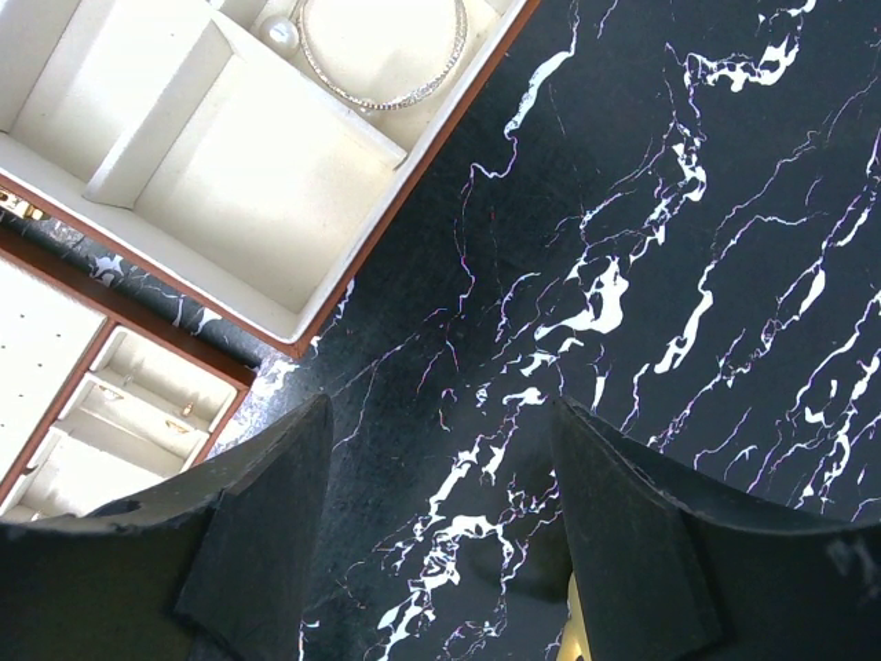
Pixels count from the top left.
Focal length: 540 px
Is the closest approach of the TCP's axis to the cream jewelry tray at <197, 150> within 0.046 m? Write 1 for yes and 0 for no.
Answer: 0
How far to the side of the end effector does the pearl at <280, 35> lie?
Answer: Left by 0.063 m.
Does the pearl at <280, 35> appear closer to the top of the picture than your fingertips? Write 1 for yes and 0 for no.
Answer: 1.
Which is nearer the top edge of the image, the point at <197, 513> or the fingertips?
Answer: The fingertips.
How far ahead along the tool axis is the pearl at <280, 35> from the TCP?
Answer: 0.145 m.
